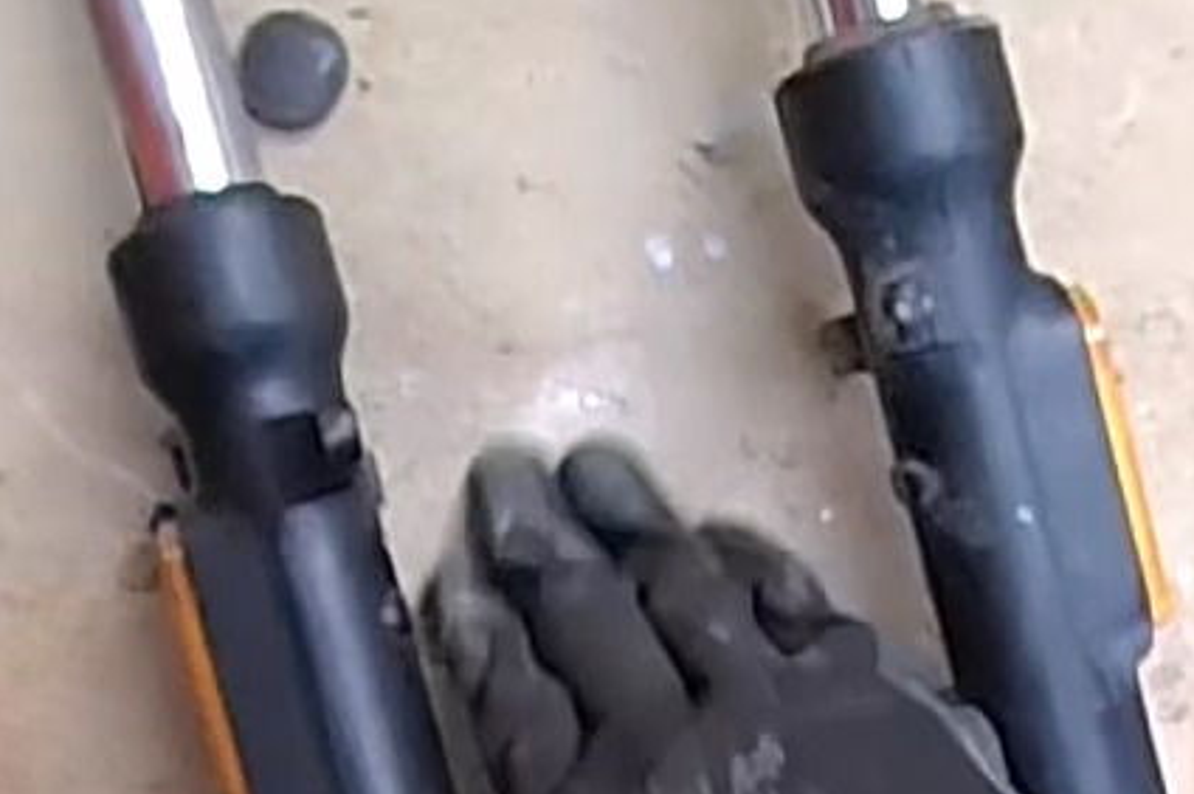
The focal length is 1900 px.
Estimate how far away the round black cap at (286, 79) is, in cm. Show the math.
Endpoints: (291, 9), (291, 134)
True span ~ 2.7 cm
Span in pixels = 134 - 9 = 125 px
Depth = focal length * true span / span in pixels = 1900 * 2.7 / 125 = 41.0 cm
